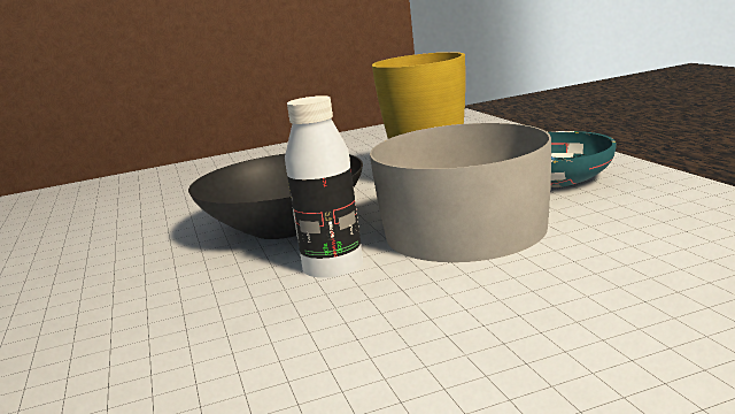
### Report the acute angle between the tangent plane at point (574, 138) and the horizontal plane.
78 degrees.

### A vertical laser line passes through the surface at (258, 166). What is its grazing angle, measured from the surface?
26 degrees.

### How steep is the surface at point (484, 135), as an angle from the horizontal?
88 degrees.

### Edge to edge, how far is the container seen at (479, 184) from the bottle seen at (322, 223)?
21 mm.

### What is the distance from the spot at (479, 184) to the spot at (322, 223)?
111 mm.

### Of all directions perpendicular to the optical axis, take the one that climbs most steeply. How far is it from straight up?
18 degrees.

